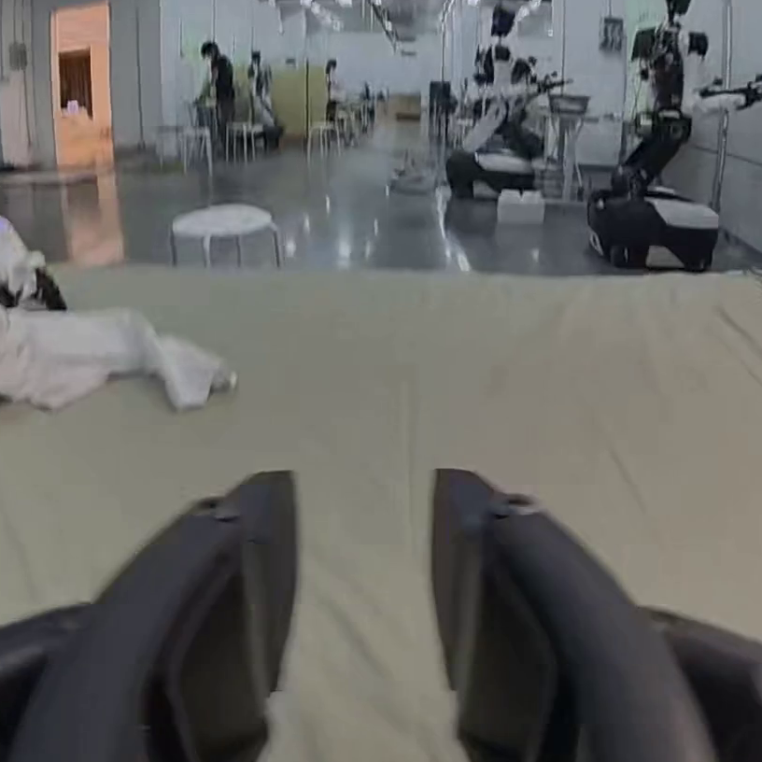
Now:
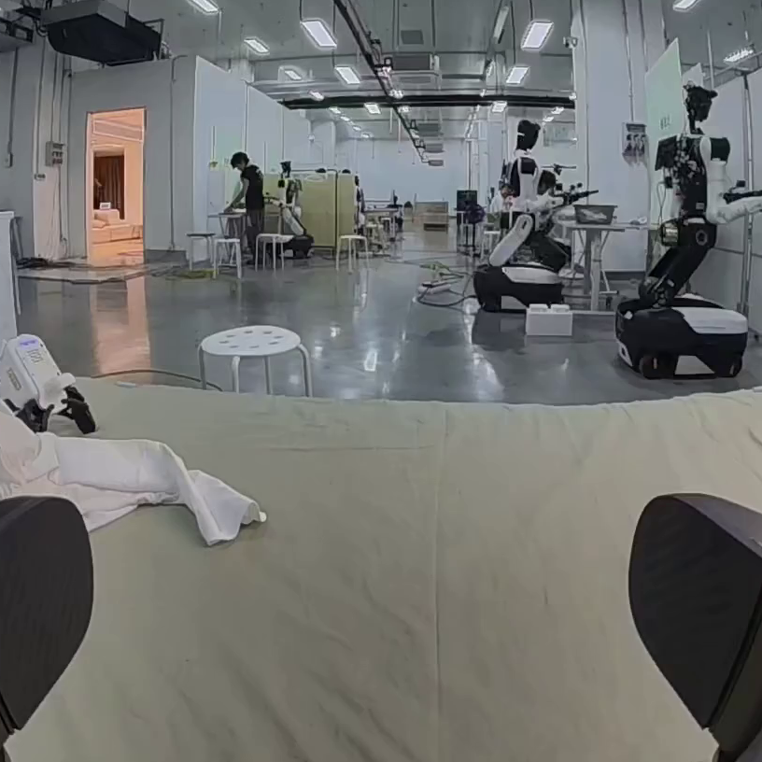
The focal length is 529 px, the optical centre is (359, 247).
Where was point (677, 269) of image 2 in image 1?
[650, 160]
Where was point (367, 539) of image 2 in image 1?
[338, 398]
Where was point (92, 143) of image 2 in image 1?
[57, 43]
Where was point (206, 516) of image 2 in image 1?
[176, 383]
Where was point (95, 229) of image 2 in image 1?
[63, 130]
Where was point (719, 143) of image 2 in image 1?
[697, 37]
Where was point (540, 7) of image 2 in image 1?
out of view
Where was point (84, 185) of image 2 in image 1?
[50, 87]
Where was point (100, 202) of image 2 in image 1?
[67, 102]
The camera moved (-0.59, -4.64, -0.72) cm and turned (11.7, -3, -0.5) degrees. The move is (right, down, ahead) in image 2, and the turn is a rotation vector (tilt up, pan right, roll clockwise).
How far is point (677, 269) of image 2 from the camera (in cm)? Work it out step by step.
Same point in image 1: (650, 160)
Lens distortion: too large to triangulate
Depth ~ 240.8 cm
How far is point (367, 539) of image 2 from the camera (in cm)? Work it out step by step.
Same point in image 1: (338, 398)
Lens distortion: too large to triangulate
Depth ~ 54.8 cm
